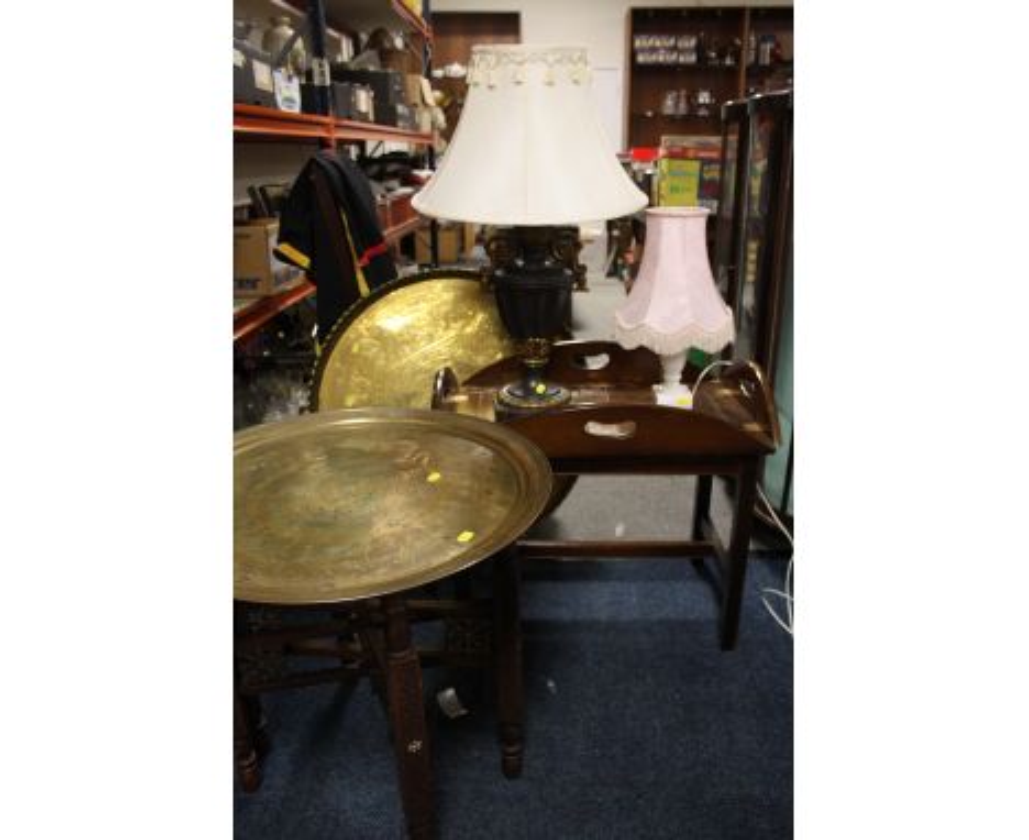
Relative to the camera, the pink table lamp at pixel <676, 300> sits at a depth of 173 cm.
Seen from the camera, the dark fabric bundle lies at a depth of 233 cm.
Out of the engraved brass tray at pixel <377, 502> and the table lamp with cream shade at pixel <530, 190>, the one further from the camera is the table lamp with cream shade.
Between the second brass tray at pixel <410, 341> and pixel <517, 267>, the one more in the foreground is pixel <517, 267>.
Out of pixel <570, 135> and pixel <678, 601>, the one further from the camera is pixel <678, 601>.
In camera coordinates, pixel <618, 693> has a depth of 178 cm.
The pink table lamp at pixel <676, 300> lies at a distance from the table lamp with cream shade at pixel <530, 190> of about 40 cm.
